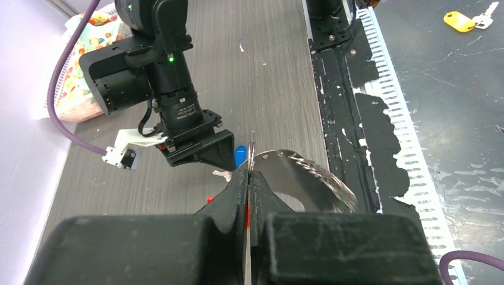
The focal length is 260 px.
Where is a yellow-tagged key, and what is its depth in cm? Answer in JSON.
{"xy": [460, 23], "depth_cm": 39.8}
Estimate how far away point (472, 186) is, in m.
0.316
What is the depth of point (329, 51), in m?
0.488
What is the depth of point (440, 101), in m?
0.370
